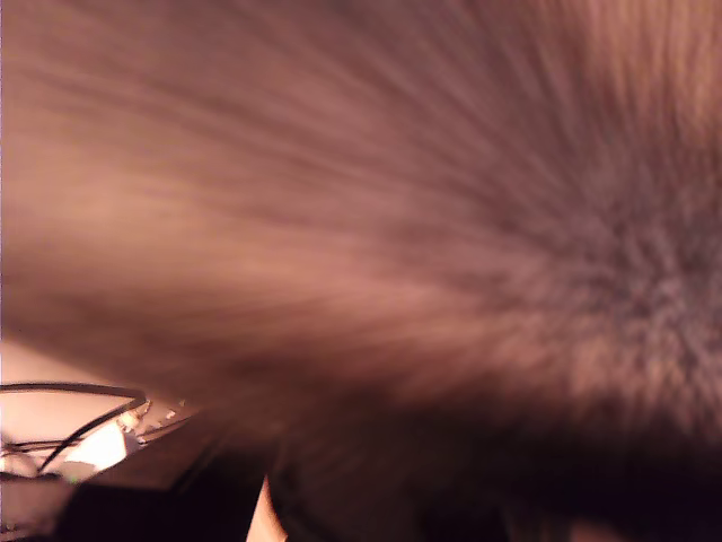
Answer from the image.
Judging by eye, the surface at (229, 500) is 3.8 in from the camera.
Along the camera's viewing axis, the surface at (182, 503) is 3.1 in out.
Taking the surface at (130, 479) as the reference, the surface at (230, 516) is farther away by 0.9 in.
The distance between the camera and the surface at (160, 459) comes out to 3.3 in.
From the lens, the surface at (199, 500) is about 3.3 in away.
